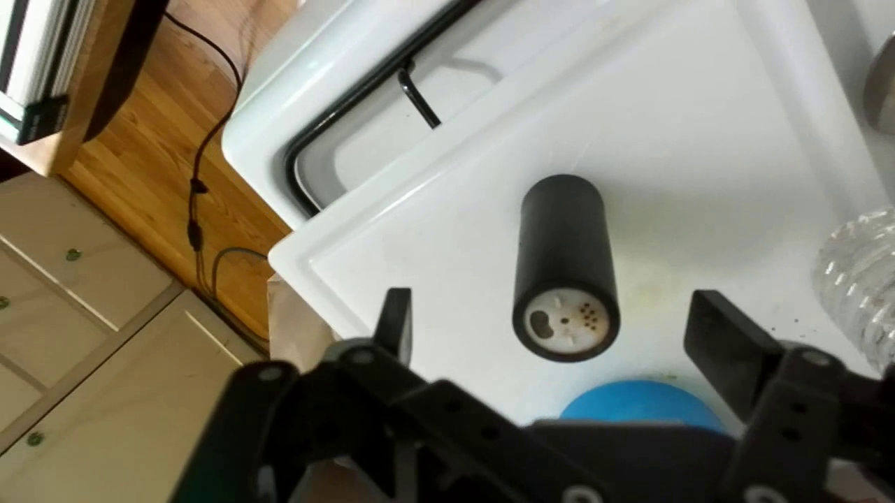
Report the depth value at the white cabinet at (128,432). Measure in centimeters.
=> Roughly 131.3 cm from the viewpoint.
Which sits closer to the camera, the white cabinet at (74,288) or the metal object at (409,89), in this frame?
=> The nearer one is the metal object.
